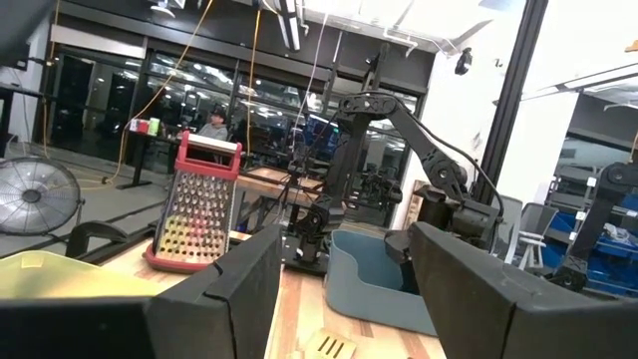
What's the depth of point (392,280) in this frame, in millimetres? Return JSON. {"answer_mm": 739}
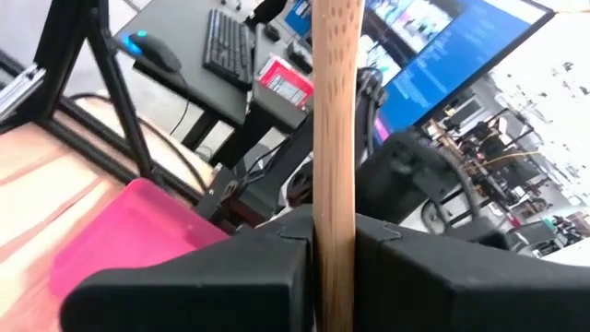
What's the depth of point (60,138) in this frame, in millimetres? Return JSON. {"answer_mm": 501}
